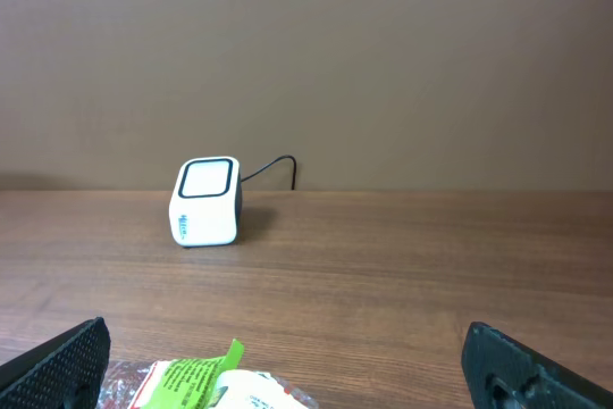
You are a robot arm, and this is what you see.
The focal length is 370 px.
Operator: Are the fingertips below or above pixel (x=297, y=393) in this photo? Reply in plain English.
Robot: The fingertips appear above pixel (x=297, y=393) in the photo.
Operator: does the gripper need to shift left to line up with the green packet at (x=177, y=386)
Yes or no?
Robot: yes
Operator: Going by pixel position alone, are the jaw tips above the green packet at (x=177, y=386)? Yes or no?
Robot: Yes.
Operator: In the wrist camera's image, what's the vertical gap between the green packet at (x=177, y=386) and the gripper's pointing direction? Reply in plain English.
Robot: It's 15.5 centimeters down.
